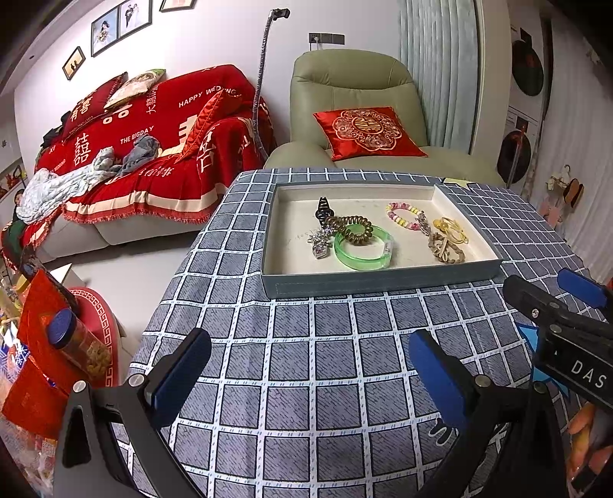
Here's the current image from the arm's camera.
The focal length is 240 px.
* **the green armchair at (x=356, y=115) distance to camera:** 93.7 cm.
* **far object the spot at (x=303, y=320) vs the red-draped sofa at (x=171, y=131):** The red-draped sofa at (x=171, y=131).
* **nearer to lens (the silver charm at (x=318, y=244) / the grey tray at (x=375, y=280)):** The grey tray.
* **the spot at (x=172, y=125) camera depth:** 116.2 cm.
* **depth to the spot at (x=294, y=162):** 73.2 cm.
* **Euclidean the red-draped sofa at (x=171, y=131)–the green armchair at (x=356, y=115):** 115.8 cm.
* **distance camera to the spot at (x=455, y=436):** 12.5 cm.
